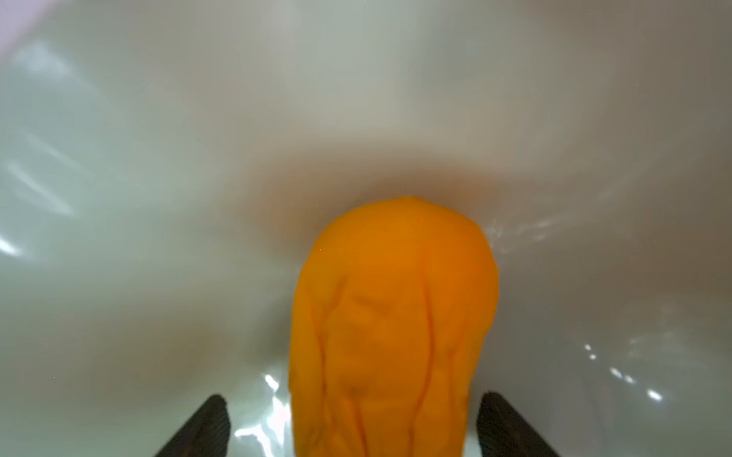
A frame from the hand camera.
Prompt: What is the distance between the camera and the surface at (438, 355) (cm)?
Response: 7.0

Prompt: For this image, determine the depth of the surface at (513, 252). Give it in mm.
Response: 100

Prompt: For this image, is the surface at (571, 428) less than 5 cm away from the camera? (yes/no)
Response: No

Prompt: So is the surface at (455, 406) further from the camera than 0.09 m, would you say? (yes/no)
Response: No

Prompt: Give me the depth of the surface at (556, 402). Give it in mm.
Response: 107

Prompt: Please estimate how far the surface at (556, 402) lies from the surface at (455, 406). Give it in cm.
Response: 5.5

